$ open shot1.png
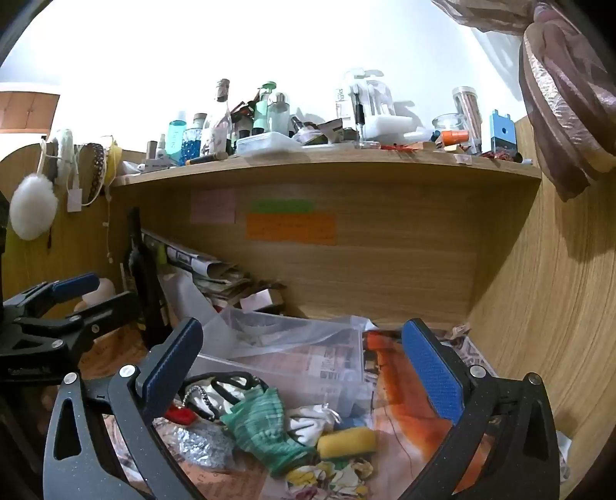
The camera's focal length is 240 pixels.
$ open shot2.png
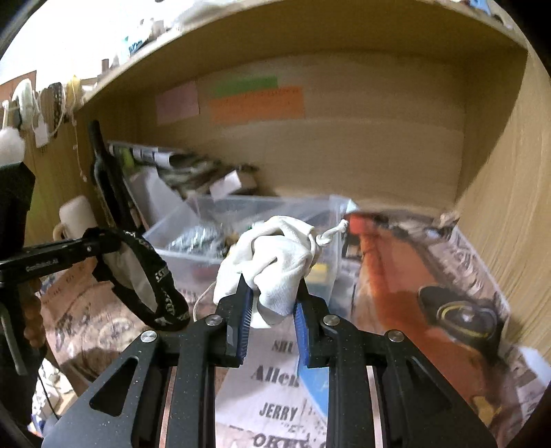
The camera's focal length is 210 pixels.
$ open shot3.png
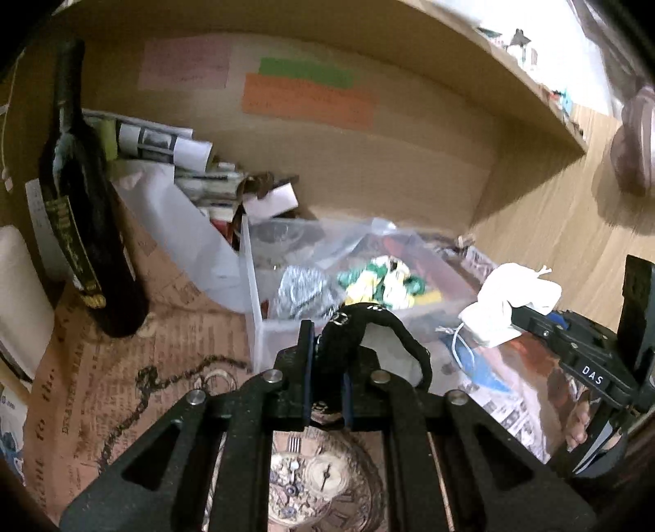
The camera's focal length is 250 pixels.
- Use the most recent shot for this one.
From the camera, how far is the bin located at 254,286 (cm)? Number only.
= 18.9
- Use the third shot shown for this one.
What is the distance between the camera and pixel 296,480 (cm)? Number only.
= 13.2
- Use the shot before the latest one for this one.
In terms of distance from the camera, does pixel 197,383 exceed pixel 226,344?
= no
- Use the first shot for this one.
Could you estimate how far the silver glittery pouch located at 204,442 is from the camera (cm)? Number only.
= 18.1
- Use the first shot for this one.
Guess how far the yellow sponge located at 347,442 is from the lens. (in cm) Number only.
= 18.7
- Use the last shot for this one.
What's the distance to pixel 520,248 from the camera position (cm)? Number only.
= 39.8
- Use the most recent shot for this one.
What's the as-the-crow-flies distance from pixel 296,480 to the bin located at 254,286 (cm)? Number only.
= 15.4
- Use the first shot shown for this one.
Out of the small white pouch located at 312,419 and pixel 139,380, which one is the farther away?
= small white pouch located at 312,419
